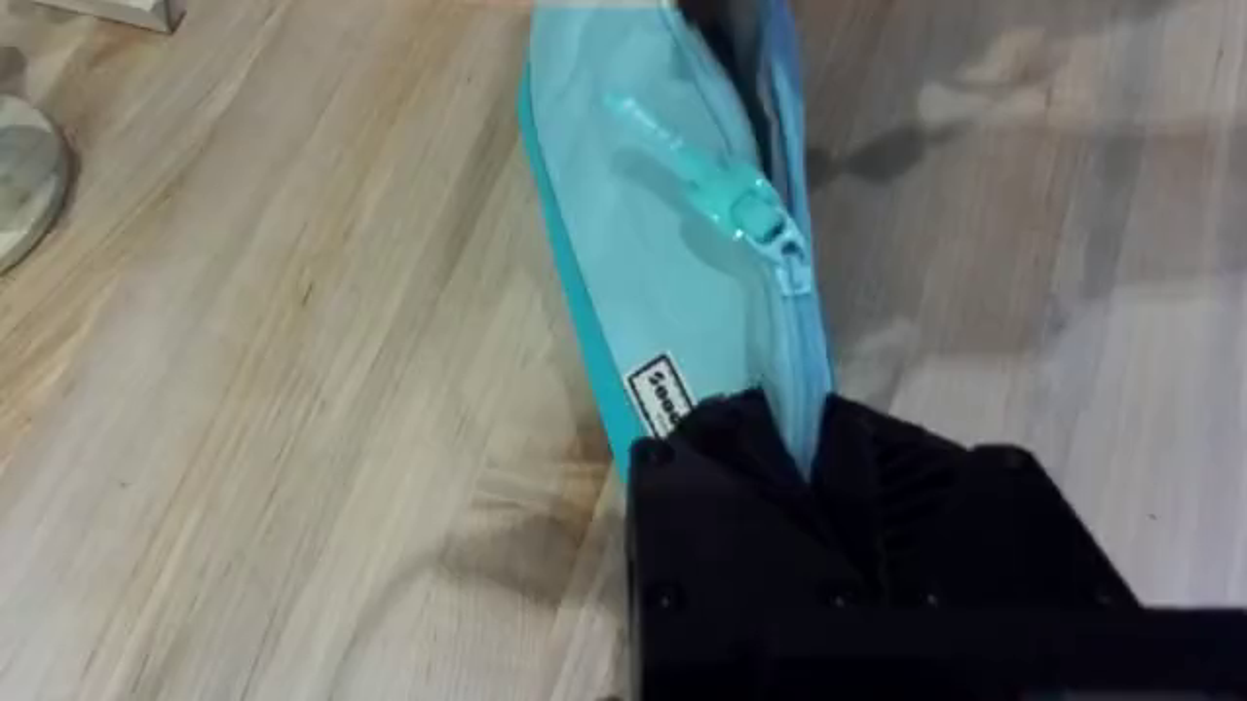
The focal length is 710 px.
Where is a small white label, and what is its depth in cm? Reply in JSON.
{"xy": [655, 382], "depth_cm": 20.9}
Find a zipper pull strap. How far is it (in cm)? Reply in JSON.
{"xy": [733, 195], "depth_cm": 19.0}
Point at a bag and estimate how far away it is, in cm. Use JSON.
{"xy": [659, 115], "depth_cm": 20.5}
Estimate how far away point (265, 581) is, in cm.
26.4
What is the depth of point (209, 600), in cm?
26.3
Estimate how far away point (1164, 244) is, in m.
0.280
